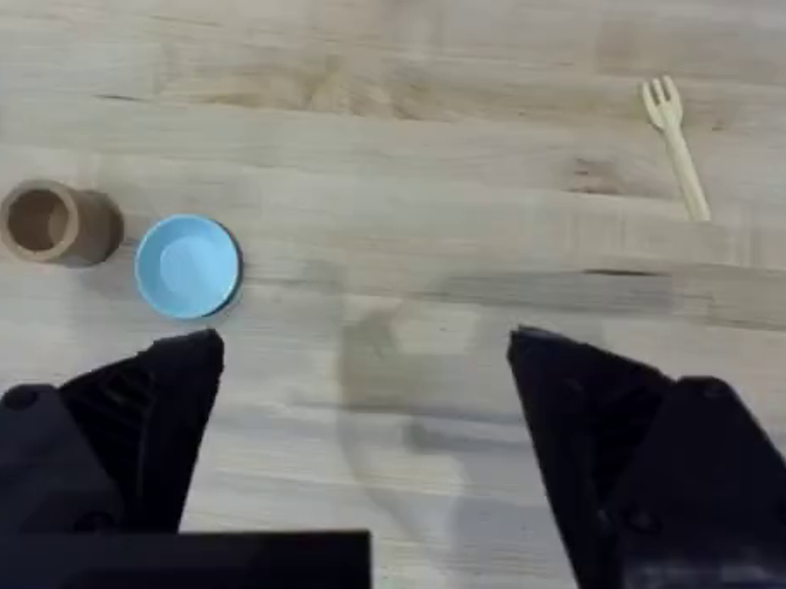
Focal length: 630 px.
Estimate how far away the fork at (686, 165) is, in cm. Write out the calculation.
Physical size ≈ 11.6 cm
Edge pixels: (653, 78), (707, 221)
Apparent size = √((707 - 653)² + (221 - 78)²) = 153 px
Distance = focal length · physical size / apparent size = 630 · 11.6 / 153 = 47.8 cm
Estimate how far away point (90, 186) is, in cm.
48.9
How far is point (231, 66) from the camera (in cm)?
48.8
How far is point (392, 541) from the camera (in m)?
0.478
